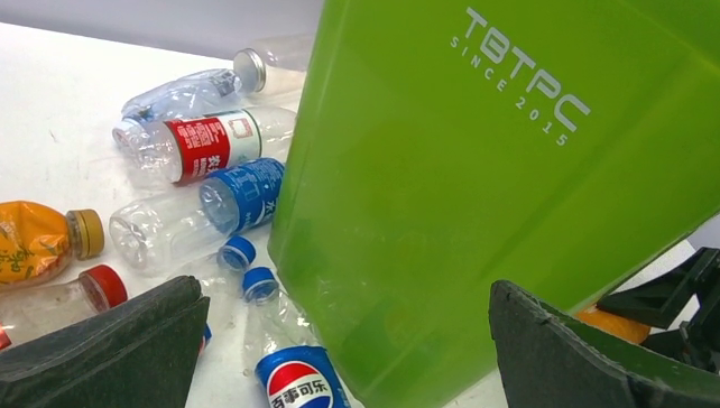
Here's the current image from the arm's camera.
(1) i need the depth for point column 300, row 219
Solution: About 41.5 centimetres
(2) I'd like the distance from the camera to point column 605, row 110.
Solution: About 18.8 centimetres
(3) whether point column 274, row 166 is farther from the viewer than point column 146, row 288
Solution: Yep
